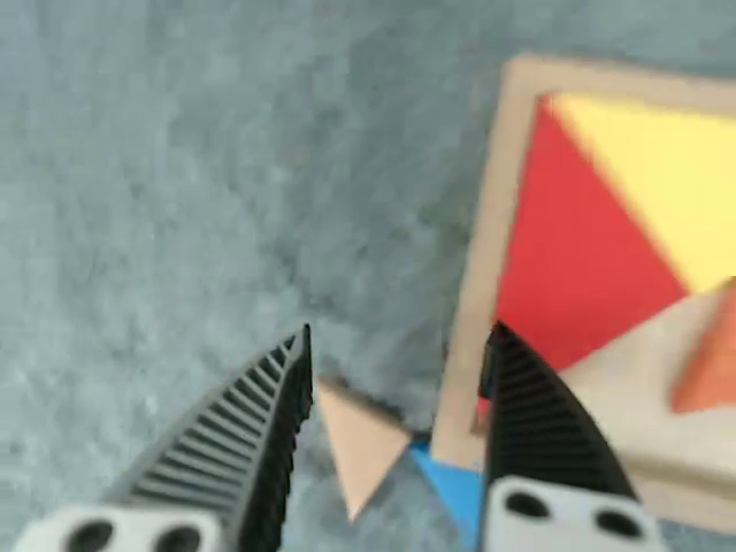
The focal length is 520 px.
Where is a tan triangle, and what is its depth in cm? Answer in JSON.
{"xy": [362, 443], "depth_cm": 15.9}
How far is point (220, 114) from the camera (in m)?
0.17
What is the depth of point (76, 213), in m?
0.17
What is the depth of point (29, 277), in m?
0.17
